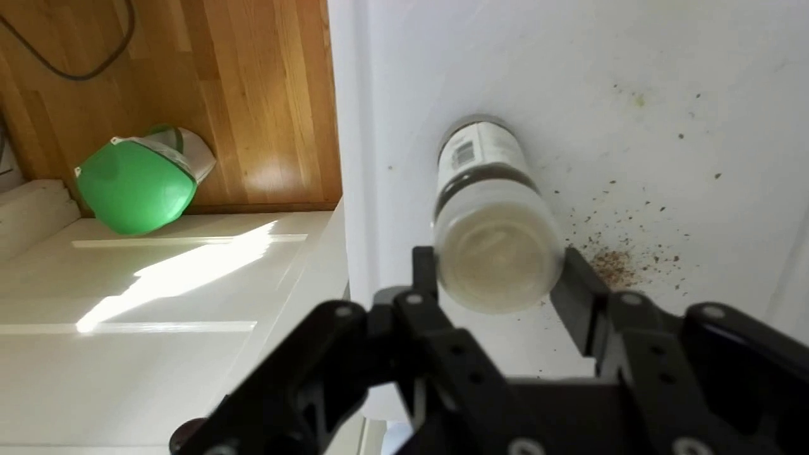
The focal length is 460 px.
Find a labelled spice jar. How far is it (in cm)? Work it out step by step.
Location: (495, 228)
Edge pixels: (434, 221), (546, 206)
Apparent size = sqrt((546 - 434)^2 + (221 - 206)^2) = 113 px
Physical size ≈ 3.9 cm
Depth = focal length * physical size / apparent size = 460 * 3.9 / 113 = 15.9 cm
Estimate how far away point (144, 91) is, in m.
1.272
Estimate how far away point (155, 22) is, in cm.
118.6
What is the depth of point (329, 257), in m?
0.831
